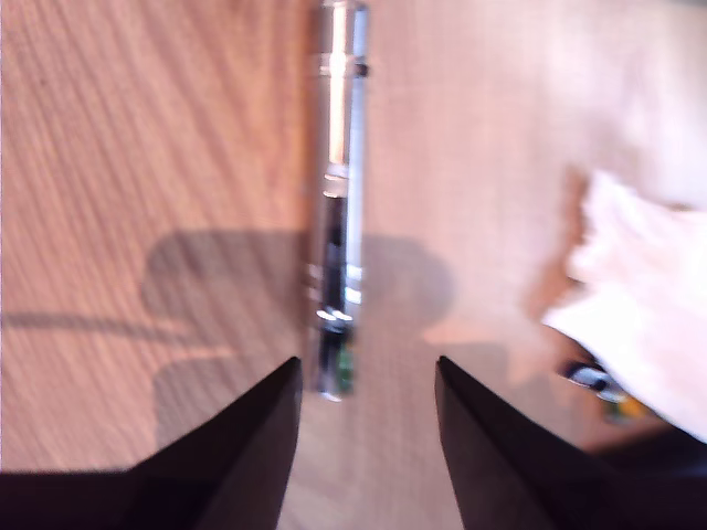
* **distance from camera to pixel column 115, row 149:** 13.4 cm
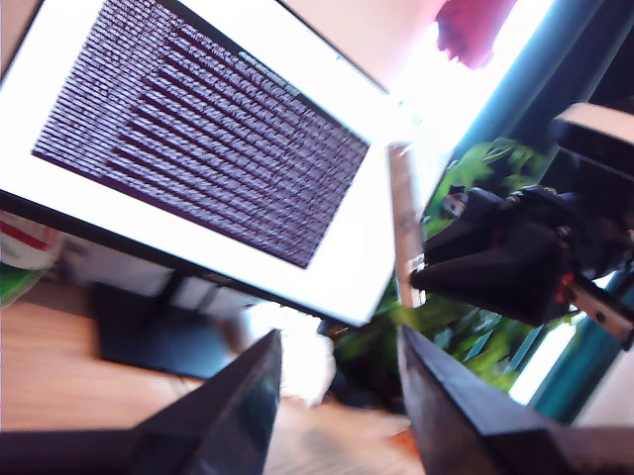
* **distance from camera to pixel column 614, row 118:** 26.5 cm
